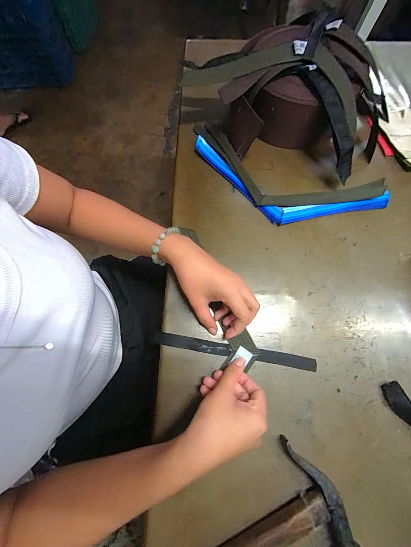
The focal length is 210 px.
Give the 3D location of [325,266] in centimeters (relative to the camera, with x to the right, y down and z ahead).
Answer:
(18.8, -1.1, 33.0)

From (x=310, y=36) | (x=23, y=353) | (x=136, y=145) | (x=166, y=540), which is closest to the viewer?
(x=23, y=353)

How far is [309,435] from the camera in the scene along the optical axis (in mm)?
264

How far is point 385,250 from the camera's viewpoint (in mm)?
336

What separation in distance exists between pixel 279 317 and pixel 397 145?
39.3 cm

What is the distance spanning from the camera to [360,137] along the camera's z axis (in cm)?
40.7

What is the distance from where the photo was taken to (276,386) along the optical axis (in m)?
0.281

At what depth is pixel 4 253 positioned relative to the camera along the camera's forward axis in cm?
16.9

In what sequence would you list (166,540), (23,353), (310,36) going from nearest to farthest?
(23,353) < (166,540) < (310,36)

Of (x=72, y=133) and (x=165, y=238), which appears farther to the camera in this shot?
(x=72, y=133)

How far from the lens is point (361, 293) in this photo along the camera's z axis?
12.45 inches

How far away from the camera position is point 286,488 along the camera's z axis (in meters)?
0.249

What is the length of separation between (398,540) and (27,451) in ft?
1.307

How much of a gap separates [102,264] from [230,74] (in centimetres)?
40.9

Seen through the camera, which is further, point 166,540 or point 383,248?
point 383,248

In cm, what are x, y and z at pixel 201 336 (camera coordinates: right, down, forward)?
(-0.6, 8.8, 29.4)

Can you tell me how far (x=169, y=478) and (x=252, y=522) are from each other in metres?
0.139

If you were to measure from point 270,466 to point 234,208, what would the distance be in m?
0.360

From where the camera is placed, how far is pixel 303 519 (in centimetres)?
22.4

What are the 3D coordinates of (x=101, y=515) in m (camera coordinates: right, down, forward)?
(-0.097, 0.226, 0.197)

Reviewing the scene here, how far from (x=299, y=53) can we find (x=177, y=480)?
557 mm

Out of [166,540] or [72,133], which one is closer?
[166,540]

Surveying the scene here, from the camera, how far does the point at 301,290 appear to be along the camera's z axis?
1.047 ft
